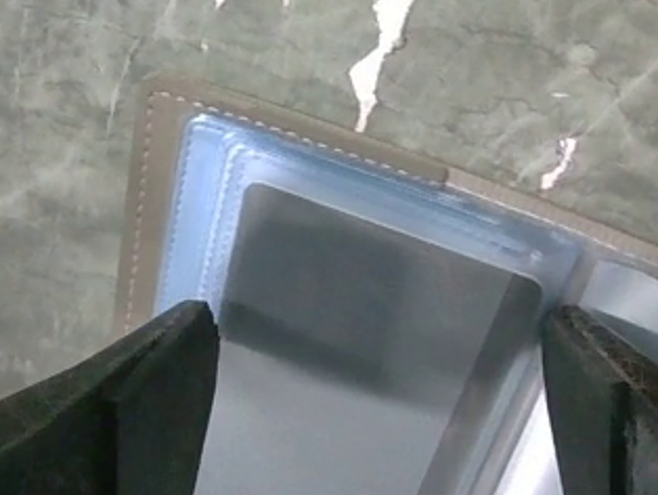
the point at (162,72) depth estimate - 16.3 cm
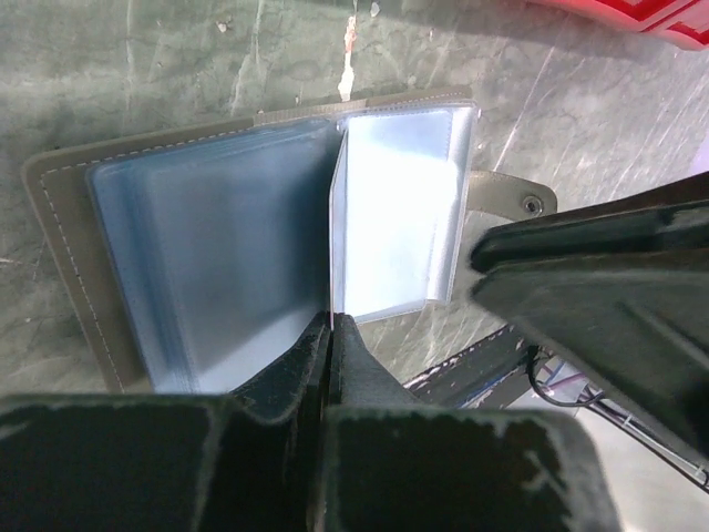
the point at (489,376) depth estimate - 37.1 cm
